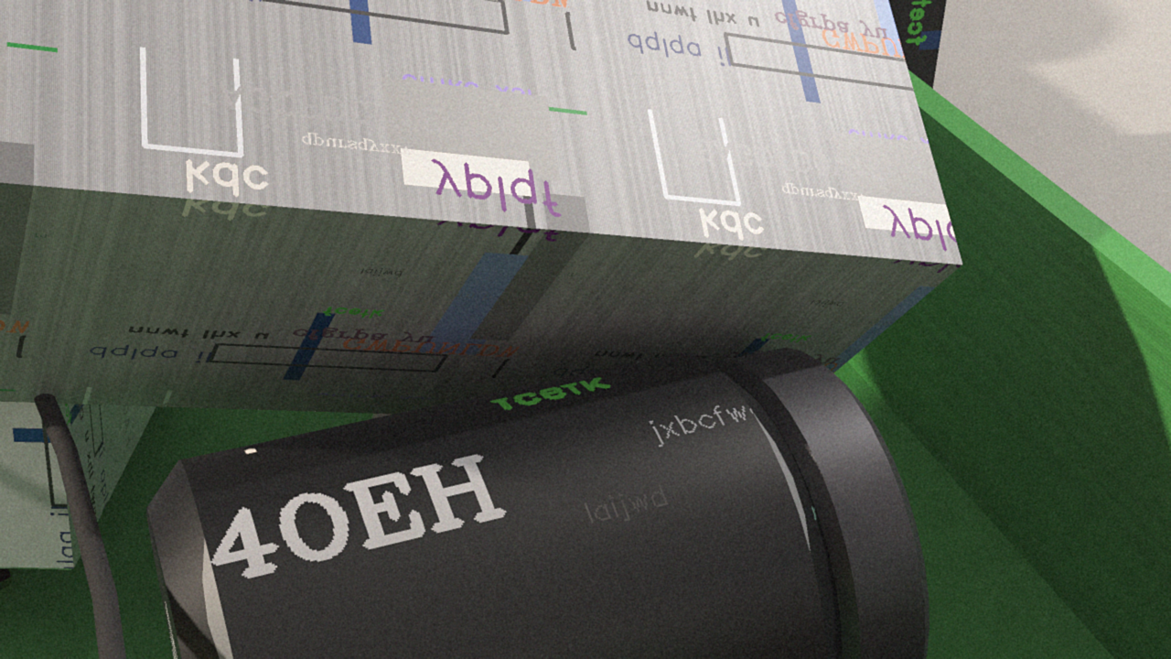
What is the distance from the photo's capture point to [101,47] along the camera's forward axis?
0.207 metres

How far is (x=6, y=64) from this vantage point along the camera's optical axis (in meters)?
0.201

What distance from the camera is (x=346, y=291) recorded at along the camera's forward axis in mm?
230

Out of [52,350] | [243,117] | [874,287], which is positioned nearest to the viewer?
[243,117]

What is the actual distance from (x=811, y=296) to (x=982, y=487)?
3.44 inches

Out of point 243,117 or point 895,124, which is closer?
point 243,117

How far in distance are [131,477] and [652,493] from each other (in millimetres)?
149

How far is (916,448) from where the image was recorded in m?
0.337

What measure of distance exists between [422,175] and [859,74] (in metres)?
0.085

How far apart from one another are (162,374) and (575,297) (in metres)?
0.067

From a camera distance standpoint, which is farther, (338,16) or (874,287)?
(874,287)

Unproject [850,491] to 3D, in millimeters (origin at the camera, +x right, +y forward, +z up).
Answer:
(39, 229, -24)

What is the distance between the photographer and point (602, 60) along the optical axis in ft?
0.792

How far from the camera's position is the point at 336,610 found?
0.667 ft

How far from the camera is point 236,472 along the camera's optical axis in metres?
0.219

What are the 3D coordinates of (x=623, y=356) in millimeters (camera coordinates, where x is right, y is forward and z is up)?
(6, 265, -5)

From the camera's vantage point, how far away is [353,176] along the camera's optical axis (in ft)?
0.700

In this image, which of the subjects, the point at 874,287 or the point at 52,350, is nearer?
the point at 52,350

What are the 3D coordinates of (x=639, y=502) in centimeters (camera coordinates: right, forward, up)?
(0.8, 21.9, -2.4)

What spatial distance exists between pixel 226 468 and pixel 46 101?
0.056 m

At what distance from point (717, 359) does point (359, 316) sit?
0.220 feet

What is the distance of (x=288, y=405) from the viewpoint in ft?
0.864

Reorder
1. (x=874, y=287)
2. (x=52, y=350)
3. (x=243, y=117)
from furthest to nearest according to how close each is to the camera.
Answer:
(x=874, y=287) → (x=52, y=350) → (x=243, y=117)
